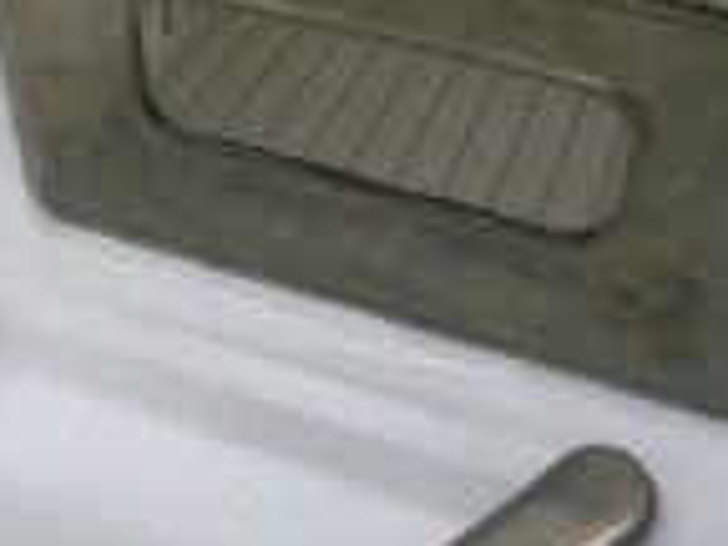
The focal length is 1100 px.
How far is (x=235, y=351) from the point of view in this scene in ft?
0.656

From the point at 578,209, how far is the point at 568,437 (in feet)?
0.185

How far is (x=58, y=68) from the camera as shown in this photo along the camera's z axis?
0.628 feet

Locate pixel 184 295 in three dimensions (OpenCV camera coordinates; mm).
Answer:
(-34, 4, 210)

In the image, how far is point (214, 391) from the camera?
194 millimetres

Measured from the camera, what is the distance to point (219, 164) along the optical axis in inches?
7.59

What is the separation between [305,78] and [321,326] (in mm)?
75

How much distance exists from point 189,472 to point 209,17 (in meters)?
0.131

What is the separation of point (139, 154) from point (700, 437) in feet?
0.360

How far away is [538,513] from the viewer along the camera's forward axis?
0.565 feet

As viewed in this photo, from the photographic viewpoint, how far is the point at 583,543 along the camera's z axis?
0.168 m

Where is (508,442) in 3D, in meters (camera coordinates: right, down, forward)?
(0.024, 0.028, 0.187)

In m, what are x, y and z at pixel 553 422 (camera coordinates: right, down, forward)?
(0.032, 0.025, 0.191)

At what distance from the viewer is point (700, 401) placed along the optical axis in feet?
0.621

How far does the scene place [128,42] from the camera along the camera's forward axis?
0.181 metres

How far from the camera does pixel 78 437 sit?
18.6cm

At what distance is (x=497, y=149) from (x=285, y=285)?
61 millimetres
